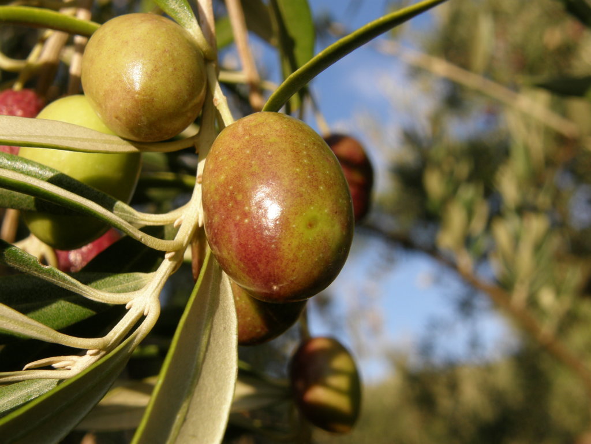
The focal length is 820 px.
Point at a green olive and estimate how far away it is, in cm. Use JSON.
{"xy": [83, 171], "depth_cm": 11.5}
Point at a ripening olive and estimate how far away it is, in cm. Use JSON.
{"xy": [276, 207], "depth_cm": 9.6}
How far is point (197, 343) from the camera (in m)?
0.10
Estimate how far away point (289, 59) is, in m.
0.14
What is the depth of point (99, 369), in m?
0.10
